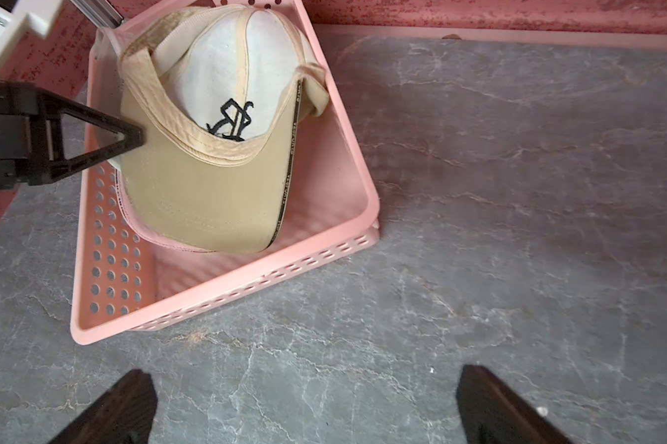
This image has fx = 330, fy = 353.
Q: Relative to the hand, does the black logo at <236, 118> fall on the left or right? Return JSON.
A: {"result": "left"}
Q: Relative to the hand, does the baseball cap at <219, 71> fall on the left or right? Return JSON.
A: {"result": "left"}
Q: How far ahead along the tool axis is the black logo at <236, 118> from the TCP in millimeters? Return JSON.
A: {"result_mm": 256}
